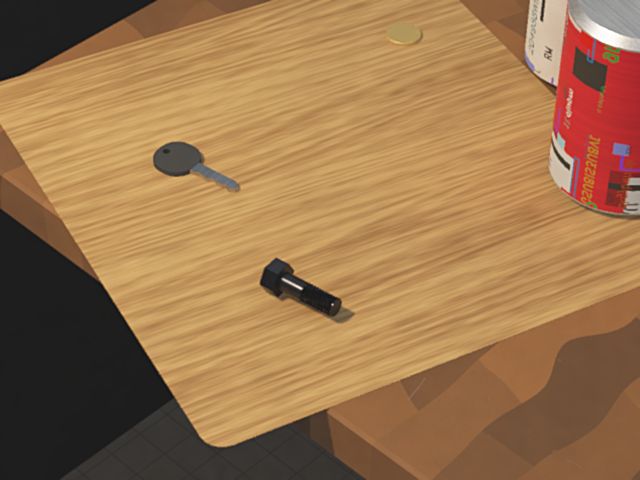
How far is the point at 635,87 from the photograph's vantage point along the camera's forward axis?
88.1 cm

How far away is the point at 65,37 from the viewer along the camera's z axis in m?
1.528

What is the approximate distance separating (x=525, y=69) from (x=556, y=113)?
101 millimetres

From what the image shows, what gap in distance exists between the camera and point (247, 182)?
3.143 ft

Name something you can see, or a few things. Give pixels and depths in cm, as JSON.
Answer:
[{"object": "bolt", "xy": [297, 287], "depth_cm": 88.4}, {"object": "coin", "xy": [403, 34], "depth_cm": 105.0}]

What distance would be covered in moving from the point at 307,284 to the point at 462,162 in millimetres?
133

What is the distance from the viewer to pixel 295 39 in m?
1.049

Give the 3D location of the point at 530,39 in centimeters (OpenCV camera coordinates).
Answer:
(11.5, -10.9, 101.3)

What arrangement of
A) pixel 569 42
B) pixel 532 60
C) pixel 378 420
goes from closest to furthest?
pixel 378 420
pixel 569 42
pixel 532 60

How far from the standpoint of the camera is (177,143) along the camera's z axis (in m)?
0.976

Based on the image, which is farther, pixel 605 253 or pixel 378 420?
pixel 605 253

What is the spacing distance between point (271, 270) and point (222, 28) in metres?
0.219

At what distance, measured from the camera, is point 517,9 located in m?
1.073

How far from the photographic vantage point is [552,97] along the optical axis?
1.012m

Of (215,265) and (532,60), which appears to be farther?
(532,60)

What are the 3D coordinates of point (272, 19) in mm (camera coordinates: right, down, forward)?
(-27, -126, 1063)

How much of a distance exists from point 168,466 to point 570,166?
0.995 meters

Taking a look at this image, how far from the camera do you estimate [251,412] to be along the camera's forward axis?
0.841m
